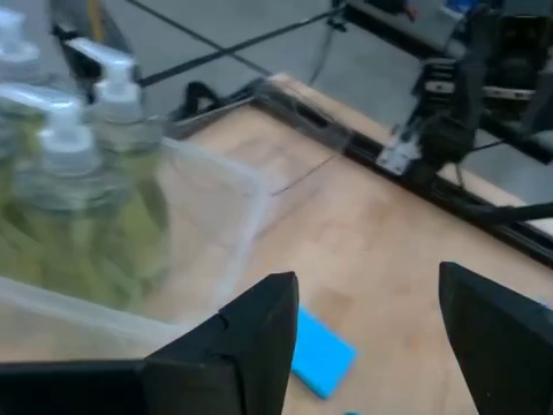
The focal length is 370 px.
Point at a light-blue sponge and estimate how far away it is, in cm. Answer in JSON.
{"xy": [323, 353], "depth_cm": 39.9}
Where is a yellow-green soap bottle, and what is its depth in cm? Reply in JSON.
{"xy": [128, 131], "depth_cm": 26.6}
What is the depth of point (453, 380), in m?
0.44
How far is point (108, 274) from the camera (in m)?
0.28
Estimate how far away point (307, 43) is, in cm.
326.7
